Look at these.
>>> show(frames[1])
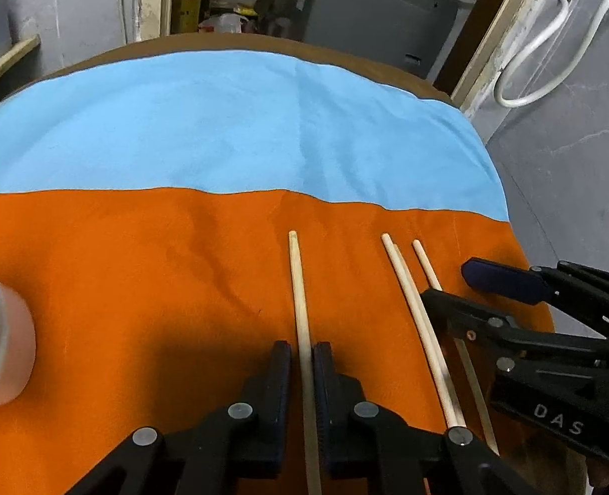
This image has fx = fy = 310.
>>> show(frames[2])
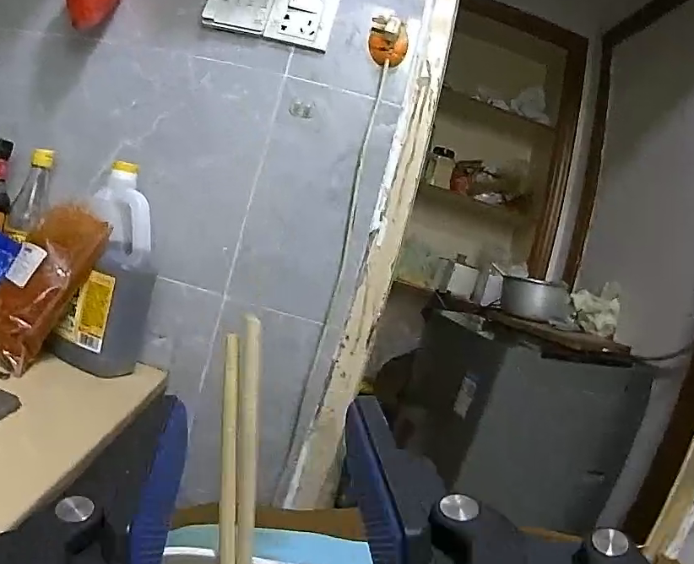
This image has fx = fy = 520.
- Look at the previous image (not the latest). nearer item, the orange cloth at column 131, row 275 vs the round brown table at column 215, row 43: the orange cloth
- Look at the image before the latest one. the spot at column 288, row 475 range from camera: 88 millimeters
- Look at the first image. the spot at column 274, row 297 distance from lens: 127 millimeters
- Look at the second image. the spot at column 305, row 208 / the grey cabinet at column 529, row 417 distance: 748 millimeters
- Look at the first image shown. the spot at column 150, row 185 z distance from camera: 141 millimeters
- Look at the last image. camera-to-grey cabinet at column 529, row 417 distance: 1092 millimeters
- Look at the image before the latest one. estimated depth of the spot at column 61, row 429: 73 millimeters
